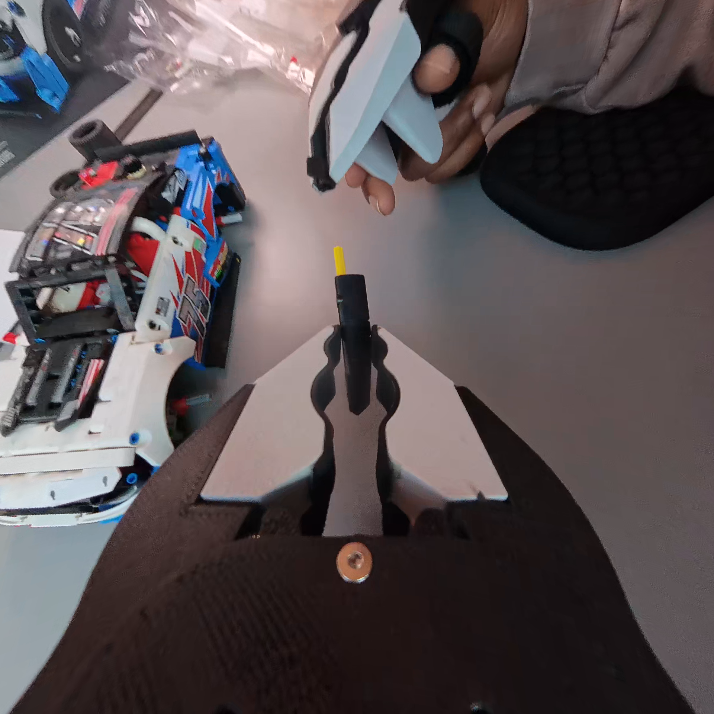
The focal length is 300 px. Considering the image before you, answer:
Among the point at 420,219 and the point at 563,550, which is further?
the point at 420,219

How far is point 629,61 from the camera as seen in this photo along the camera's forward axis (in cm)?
18.9

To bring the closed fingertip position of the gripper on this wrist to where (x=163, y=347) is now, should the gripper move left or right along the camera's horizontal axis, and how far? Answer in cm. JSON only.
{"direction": "left", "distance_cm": 10.8}

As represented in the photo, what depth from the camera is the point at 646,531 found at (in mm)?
132

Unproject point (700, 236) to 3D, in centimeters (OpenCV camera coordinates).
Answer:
(21.0, -7.4, 18.3)

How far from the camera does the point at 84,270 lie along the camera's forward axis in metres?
0.16

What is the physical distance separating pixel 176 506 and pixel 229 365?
153 mm

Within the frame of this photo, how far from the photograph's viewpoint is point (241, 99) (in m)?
0.35

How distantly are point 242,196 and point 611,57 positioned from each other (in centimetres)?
27.7

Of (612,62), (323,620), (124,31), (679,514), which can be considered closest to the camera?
(323,620)

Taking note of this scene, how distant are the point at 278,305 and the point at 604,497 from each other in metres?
0.21

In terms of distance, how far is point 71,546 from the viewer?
0.17 meters

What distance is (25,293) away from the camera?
0.17 meters

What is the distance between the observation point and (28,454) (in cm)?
14.7

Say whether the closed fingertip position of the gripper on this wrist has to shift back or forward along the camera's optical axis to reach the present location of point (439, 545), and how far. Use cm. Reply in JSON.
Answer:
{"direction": "back", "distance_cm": 10.0}

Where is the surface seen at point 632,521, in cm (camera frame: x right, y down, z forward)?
(12.3, 7.4, 13.4)

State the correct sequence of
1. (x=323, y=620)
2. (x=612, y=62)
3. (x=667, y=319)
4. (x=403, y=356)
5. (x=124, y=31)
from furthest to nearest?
(x=124, y=31)
(x=612, y=62)
(x=667, y=319)
(x=403, y=356)
(x=323, y=620)

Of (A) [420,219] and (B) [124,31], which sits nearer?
(A) [420,219]

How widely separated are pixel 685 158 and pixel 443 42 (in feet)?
0.57

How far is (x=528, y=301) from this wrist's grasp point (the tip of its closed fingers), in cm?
11.4

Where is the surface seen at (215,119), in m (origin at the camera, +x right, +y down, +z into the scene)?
(-0.159, -0.268, 0.338)

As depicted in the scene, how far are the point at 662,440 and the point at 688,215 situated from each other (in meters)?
0.15

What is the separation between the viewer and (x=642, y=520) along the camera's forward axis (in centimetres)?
13.4

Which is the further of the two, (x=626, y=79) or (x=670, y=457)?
(x=626, y=79)

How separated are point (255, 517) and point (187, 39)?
0.54m

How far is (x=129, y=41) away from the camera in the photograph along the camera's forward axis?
39.0cm

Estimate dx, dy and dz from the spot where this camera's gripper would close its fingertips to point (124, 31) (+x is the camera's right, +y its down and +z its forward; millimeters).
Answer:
(-298, -402, 230)
